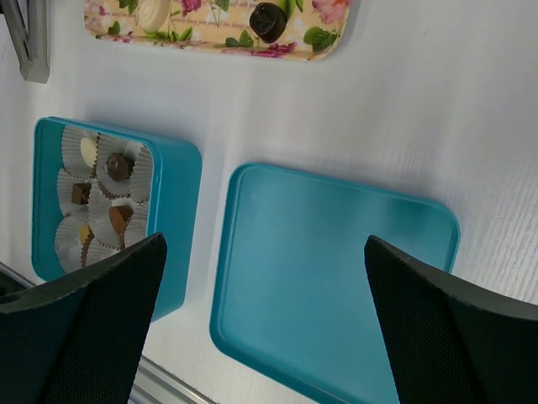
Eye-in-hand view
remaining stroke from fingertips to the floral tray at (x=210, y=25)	22.8 centimetres
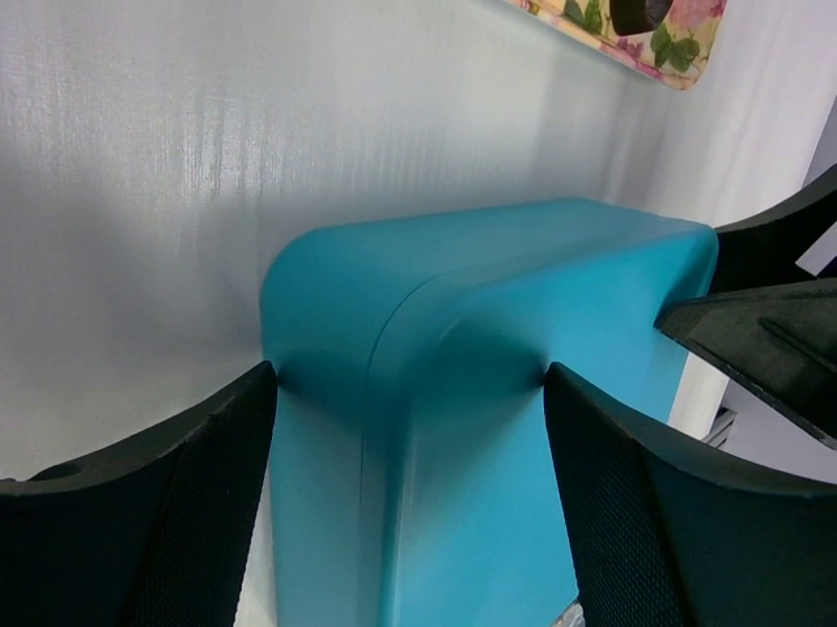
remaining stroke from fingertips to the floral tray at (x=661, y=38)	15.0 centimetres
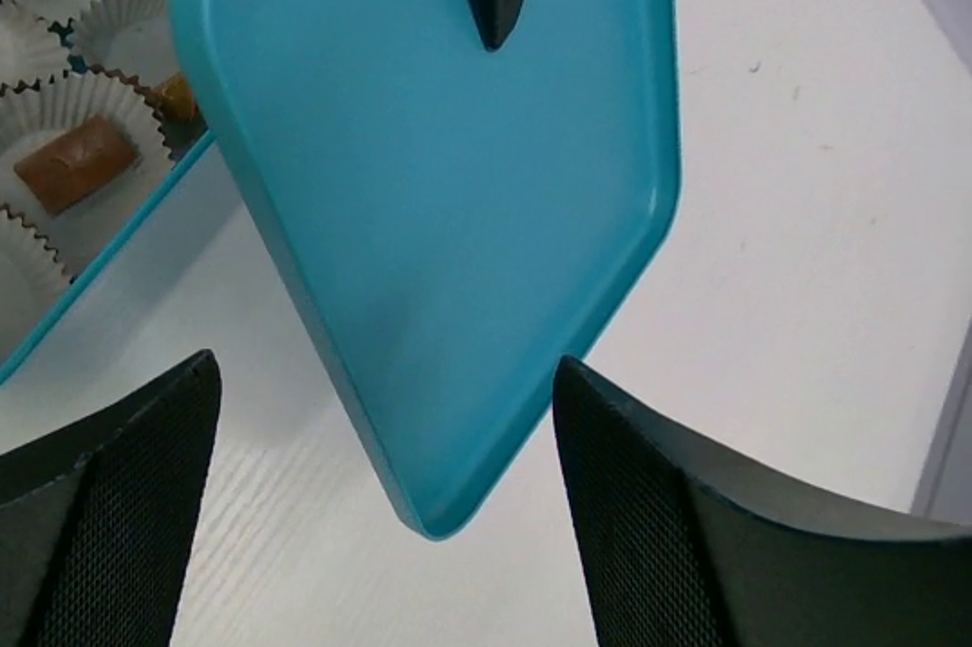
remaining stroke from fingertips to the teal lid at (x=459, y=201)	6.0 centimetres
